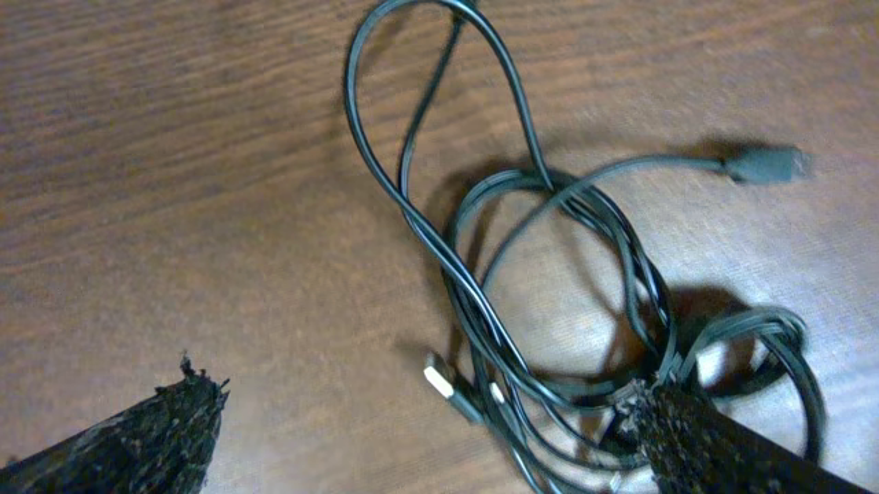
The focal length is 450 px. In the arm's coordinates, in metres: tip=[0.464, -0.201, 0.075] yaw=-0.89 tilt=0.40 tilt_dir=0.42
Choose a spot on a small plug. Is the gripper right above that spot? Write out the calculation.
Small plug: at (764, 165)
Going straight down, the gripper lands at: (415, 317)
Gap right in the picture ≈ 0.141 m
Gap up in the picture ≈ 0.062 m
Picture right, in the arm's axes = (cos(yaw), sin(yaw)) = (cos(-0.89), sin(-0.89)) = (0.629, -0.777)
Picture up, in the arm's axes = (-sin(yaw), cos(yaw)) = (0.777, 0.629)
Move = gap right · picture right + gap up · picture up = 0.141 · (0.629, -0.777) + 0.062 · (0.777, 0.629) = (0.137, -0.071) m
New position = tip + move = (0.464, -0.201) + (0.137, -0.071) = (0.601, -0.272) m
Distance to move = √(0.137² + (-0.071)²) = 0.154 m
Lined up (within 0.02 m)? 0.154 ≥ 0.02, so no
